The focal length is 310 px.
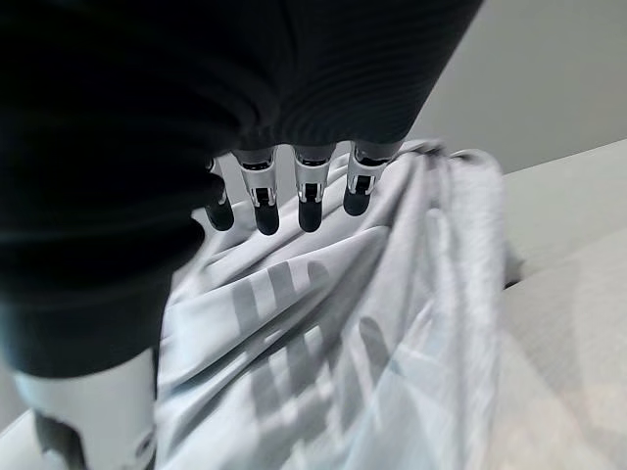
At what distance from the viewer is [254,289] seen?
207 millimetres

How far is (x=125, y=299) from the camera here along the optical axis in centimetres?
6.1

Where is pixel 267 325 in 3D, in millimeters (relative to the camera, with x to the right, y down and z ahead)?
(-20, 50, 203)

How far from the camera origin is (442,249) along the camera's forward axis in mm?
228

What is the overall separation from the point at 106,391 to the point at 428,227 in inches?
9.02

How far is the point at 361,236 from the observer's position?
219mm

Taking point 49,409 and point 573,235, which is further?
point 573,235

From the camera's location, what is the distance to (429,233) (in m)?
0.237

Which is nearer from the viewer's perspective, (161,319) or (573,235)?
(161,319)

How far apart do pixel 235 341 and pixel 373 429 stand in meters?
0.097

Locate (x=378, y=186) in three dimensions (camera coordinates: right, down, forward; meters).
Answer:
(0.067, -0.053, 0.261)

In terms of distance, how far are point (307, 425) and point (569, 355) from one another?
0.217 metres

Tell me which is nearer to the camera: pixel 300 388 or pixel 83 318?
pixel 83 318

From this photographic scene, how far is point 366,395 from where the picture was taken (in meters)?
0.175

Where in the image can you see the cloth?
[372, 324]

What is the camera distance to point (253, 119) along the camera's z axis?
0.228ft

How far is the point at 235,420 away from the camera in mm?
196

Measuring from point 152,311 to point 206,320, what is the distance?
156 millimetres
